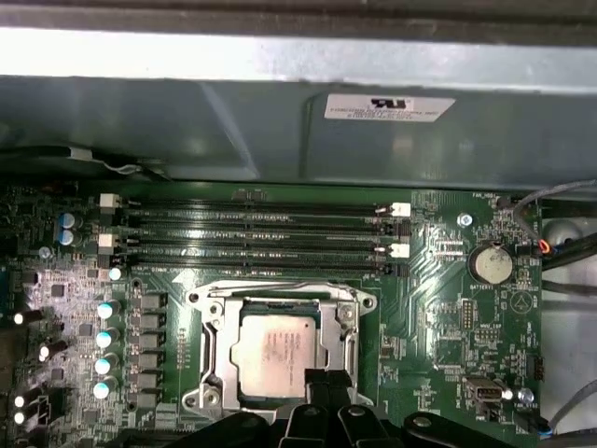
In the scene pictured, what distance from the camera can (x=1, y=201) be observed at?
0.20 metres

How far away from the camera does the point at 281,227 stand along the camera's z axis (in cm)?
19.9

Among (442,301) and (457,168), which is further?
(442,301)

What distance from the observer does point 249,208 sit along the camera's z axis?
0.656 ft

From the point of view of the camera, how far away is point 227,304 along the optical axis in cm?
19.3

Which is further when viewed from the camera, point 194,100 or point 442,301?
point 442,301

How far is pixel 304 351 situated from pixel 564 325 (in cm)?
15.6

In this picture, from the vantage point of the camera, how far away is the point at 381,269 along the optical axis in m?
0.20

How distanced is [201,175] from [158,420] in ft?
0.44

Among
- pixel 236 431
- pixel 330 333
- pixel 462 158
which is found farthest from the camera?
pixel 330 333

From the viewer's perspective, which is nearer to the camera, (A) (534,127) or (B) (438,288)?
(A) (534,127)

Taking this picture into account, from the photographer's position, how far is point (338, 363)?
0.19m

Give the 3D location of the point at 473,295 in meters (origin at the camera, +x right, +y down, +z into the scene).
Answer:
(0.096, 0.036, 0.201)

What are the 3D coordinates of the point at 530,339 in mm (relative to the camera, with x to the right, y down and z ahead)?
(127, 61, 201)

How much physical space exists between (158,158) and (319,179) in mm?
80

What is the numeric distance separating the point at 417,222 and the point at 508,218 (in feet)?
0.17

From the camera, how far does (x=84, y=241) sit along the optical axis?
0.20m

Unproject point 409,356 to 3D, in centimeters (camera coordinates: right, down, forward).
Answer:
(6.0, 6.9, 19.9)

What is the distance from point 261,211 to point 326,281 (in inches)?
2.03

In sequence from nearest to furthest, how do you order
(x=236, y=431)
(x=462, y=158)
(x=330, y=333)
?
(x=236, y=431) → (x=462, y=158) → (x=330, y=333)

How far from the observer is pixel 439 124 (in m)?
0.10

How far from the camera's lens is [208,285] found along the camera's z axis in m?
0.20

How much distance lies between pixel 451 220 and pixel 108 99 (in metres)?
0.17
